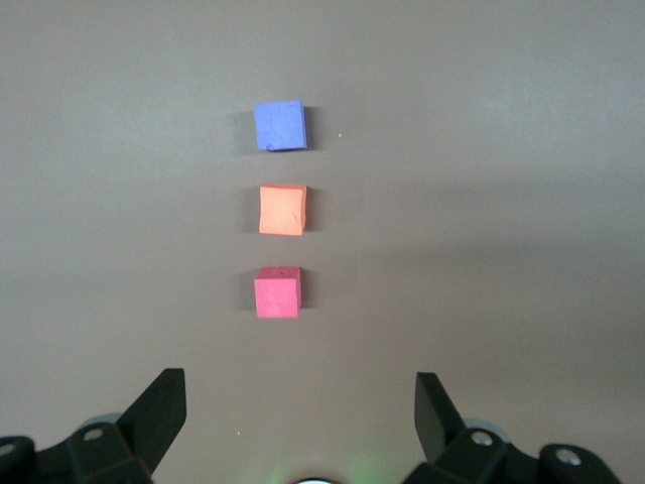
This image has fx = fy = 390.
**Question:** What's the camera's distance to the point at column 403, row 22? Measure in cm. A rough figure will do.
**Answer:** 52 cm.

**Question:** From the camera, how far is the point at column 242, row 229? Measure in cm. A rough figure will do.
**Answer:** 59 cm.

**Question:** Depth-wise, the point at column 411, row 121 or the point at column 233, row 445: which comes first?
**Answer:** The point at column 411, row 121.

**Question:** Between the point at column 411, row 121 and the point at column 242, row 229, what's the distance? Measure in cm. A rough figure will do.
**Answer:** 29 cm.

**Question:** What's the range from the camera to the point at column 194, row 66? Measure in cm. A rough figure will do.
**Answer:** 54 cm.

**Question:** How far away does the point at column 296, row 382 sit from the point where this was shot? Measure in cm. A rough figure will do.
**Answer:** 65 cm.

**Question:** How far back from the lens is the point at column 186, row 294? Measure in cm. A rough figure will do.
**Answer:** 62 cm.

